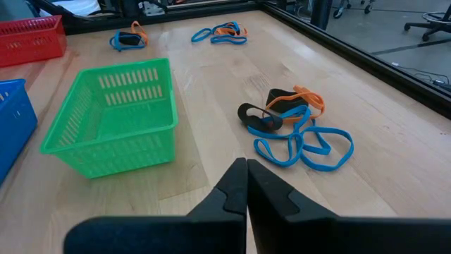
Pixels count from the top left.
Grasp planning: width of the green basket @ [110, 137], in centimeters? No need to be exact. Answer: 11 centimeters.
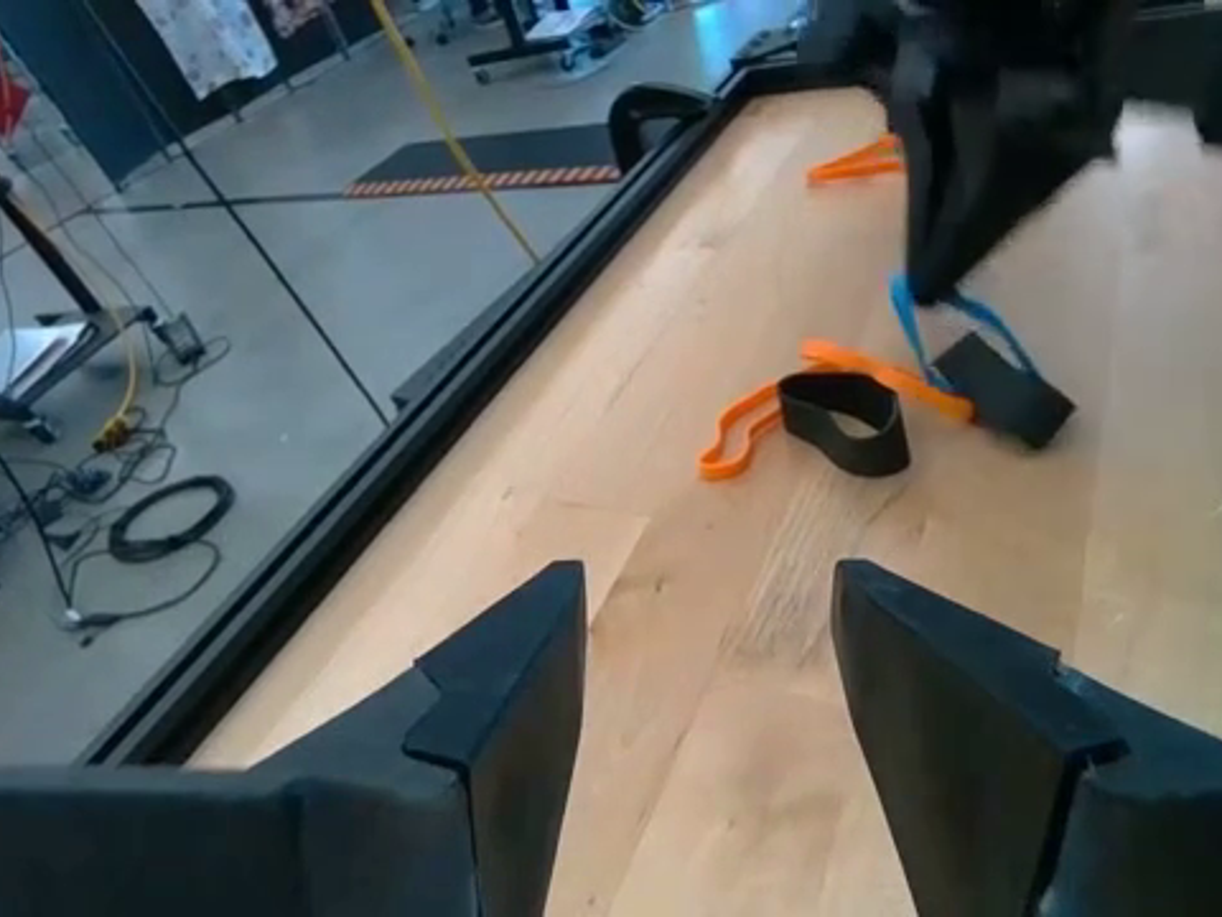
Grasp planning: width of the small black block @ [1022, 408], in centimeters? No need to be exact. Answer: 2 centimeters.
